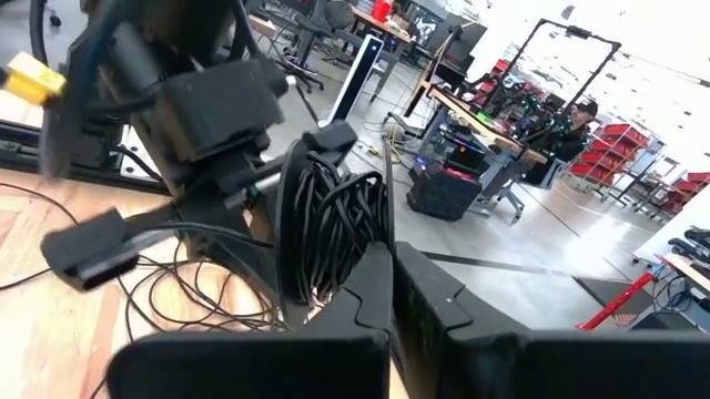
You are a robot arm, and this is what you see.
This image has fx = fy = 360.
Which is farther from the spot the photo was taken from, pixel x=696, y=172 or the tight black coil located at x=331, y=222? Pixel x=696, y=172
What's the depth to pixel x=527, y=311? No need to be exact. 2.4 meters
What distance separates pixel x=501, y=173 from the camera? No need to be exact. 3.2 meters
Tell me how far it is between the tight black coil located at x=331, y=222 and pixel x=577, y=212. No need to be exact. 6.0 meters
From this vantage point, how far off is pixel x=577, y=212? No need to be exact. 5.1 meters
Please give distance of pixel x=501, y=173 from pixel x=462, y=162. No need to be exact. 0.4 meters
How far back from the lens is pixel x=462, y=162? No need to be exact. 3.2 meters
